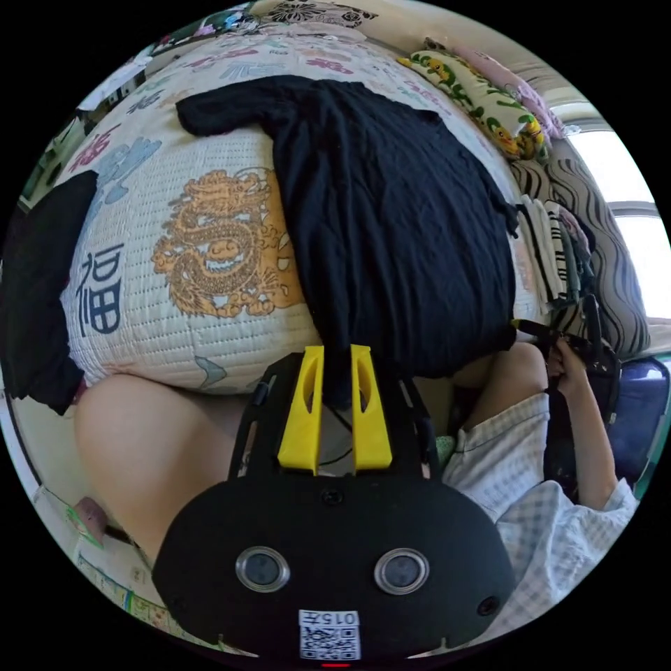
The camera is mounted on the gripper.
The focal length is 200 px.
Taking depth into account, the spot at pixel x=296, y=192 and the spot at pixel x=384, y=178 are 5.5 inches apart.
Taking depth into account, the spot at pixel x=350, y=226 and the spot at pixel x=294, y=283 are 3.6 inches apart.
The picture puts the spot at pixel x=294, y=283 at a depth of 7.3 inches.
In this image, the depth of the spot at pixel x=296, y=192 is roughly 6.9 inches.
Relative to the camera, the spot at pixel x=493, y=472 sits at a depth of 8.7 inches.
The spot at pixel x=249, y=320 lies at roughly 6.9 inches from the camera.
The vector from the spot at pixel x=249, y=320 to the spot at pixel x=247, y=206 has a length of 4.9 inches.
